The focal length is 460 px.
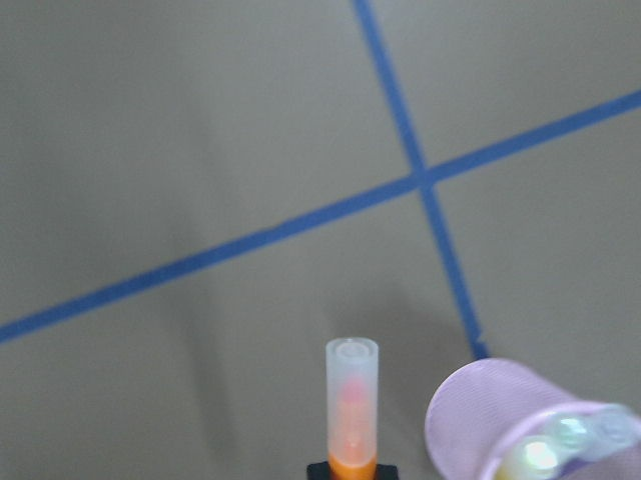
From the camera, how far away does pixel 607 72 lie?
1.031 ft

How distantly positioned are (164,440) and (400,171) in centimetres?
23.4

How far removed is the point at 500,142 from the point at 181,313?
0.24 metres

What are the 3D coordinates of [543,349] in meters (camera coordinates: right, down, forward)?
(0.151, 0.073, 0.314)

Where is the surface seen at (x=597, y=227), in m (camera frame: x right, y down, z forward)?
(0.187, -0.010, 0.314)

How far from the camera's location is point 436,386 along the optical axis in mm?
311

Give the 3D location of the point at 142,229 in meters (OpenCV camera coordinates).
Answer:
(-0.114, -0.008, 0.299)

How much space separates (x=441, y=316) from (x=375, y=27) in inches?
7.74

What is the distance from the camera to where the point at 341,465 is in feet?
0.58

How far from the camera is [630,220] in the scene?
1.033 ft

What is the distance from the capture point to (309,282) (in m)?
0.30

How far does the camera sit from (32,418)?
30.0 centimetres

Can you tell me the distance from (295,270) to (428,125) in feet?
0.43

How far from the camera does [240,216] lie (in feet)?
0.99

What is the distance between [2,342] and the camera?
11.72 inches

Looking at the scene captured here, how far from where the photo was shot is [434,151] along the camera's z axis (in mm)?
308

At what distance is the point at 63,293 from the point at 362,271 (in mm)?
193

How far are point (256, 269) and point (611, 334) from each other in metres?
0.24
